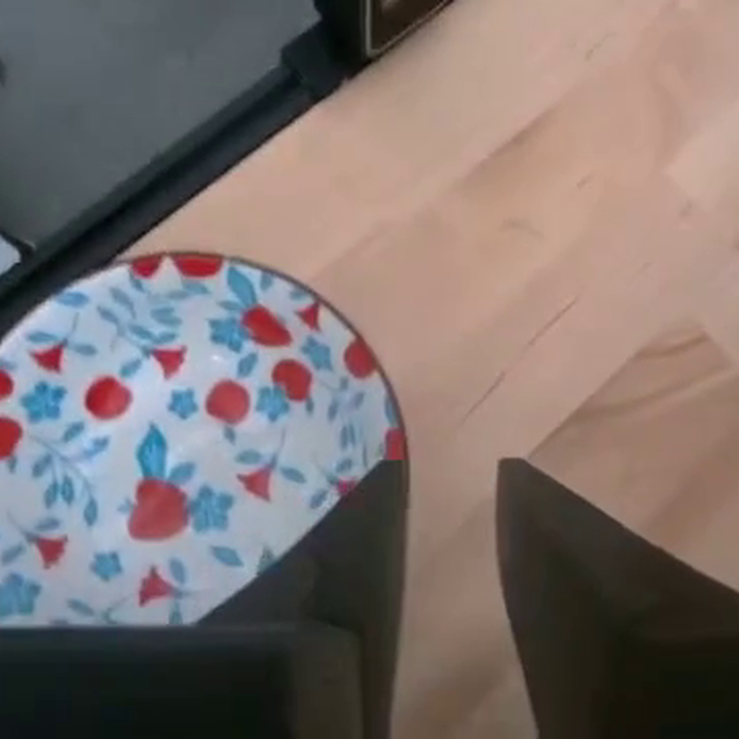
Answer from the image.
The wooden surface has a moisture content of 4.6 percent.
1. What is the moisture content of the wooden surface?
The moisture content of the wooden surface is 4.6 percent.
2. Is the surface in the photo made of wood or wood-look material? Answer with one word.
Yes
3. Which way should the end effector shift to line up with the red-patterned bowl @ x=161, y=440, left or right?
Left.
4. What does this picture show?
A white dish with a red and blue fruit and flower pattern sits on a light wooden surface, with dark gripper fingers in the foreground and a black-edged gray object at the upper left.
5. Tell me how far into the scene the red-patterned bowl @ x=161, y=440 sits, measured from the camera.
21.0 centimetres.
